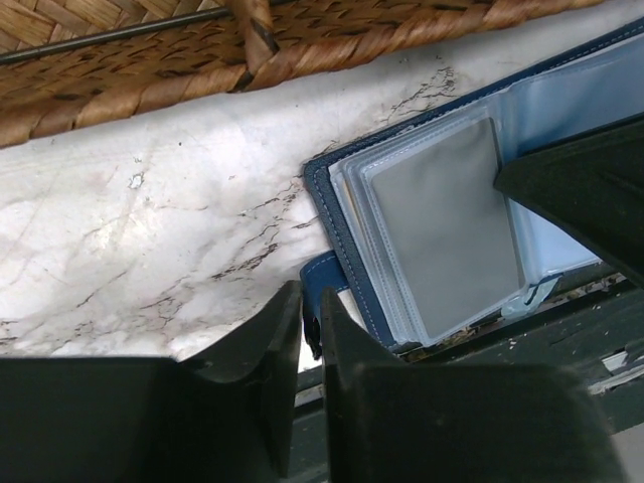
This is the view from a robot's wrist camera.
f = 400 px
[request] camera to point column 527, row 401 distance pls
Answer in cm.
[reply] around 3.1 centimetres
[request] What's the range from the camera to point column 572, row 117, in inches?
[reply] around 6.0 inches
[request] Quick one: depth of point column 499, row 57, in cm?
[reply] around 15.0 centimetres
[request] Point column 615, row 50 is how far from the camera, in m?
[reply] around 0.149 metres
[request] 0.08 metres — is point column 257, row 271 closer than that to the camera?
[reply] no
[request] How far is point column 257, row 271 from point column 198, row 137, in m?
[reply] around 0.059 metres
